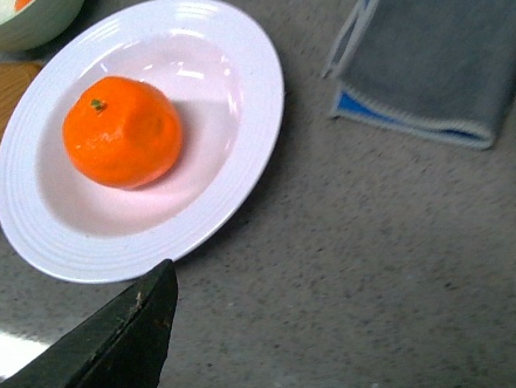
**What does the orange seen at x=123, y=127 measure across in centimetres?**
7.4 centimetres

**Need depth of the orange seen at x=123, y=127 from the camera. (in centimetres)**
29.1 centimetres

